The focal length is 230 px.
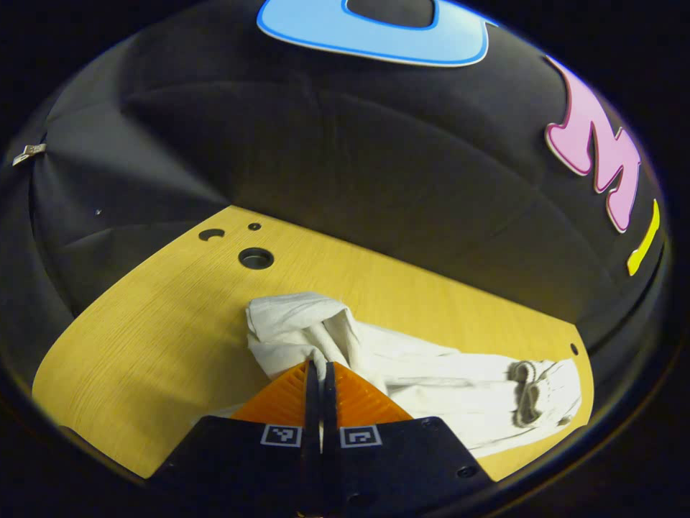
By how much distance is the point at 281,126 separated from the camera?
0.849 feet

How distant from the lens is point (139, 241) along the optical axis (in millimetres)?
364

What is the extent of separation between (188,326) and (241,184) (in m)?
0.29

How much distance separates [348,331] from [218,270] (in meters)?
0.22

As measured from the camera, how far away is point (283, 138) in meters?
0.28

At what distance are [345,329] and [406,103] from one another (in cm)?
27.9

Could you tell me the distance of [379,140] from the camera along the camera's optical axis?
0.26m

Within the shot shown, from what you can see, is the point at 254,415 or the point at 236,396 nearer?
the point at 254,415

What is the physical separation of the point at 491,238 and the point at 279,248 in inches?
14.16

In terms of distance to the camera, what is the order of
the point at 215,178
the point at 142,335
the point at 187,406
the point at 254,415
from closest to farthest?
the point at 254,415
the point at 187,406
the point at 142,335
the point at 215,178

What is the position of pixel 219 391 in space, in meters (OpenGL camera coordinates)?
(-0.114, -0.141, -0.158)

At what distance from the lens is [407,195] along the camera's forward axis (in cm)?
31.4

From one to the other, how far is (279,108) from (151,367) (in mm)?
378

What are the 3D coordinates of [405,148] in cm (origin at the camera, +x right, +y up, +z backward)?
(7.9, 15.8, -25.5)

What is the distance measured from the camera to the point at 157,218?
1.200ft

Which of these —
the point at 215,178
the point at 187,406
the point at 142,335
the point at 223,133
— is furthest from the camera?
the point at 215,178

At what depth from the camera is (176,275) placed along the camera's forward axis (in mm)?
255

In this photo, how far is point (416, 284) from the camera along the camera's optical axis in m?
0.40

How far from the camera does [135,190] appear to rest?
0.30 m

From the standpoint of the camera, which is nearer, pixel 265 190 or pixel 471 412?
pixel 471 412

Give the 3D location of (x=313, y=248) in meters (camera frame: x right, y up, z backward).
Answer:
(-0.056, 0.021, -0.402)

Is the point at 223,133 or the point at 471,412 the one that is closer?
the point at 471,412

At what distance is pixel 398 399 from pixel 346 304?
0.17 m
